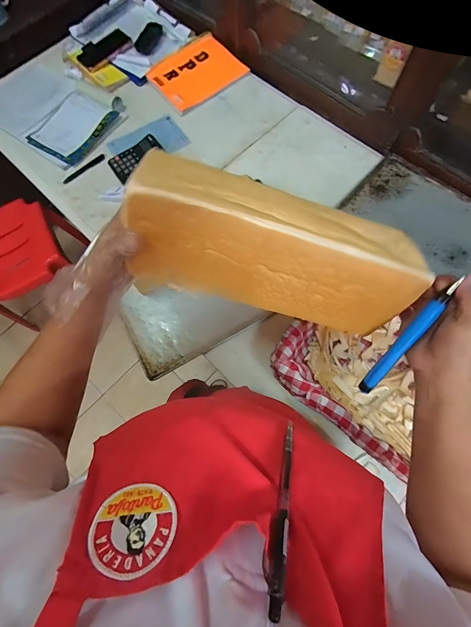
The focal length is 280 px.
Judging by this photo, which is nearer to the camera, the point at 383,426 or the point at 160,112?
the point at 383,426

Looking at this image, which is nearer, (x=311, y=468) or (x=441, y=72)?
(x=311, y=468)

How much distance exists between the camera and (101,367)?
125.7 centimetres

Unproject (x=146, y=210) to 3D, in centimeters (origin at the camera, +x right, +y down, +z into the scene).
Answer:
(-8.1, -9.4, 25.7)

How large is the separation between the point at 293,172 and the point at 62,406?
71.9 cm

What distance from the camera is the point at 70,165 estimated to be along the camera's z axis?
0.729 metres

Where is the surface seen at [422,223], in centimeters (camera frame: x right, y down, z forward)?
(44.3, -21.3, 66.5)

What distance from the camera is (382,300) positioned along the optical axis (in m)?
0.320

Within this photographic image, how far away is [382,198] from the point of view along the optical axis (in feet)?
2.259

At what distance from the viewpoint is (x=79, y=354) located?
1.126 feet

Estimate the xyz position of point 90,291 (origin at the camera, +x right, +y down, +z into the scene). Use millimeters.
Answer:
(-162, -24, 313)

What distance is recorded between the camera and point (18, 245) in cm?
105.2

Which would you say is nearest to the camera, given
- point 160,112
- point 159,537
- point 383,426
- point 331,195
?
point 159,537

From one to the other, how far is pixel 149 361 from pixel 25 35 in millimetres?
1312

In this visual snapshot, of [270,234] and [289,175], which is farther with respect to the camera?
[289,175]

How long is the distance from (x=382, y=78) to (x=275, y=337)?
2.115ft

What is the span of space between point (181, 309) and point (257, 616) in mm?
500

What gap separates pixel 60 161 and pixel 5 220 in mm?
506

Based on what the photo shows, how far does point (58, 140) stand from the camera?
749 millimetres

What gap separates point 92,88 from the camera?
31.34 inches

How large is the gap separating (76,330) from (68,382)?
0.071 metres

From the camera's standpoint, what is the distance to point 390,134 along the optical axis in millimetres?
679

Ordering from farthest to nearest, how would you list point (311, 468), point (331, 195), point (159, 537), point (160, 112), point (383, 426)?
point (160, 112)
point (331, 195)
point (383, 426)
point (311, 468)
point (159, 537)
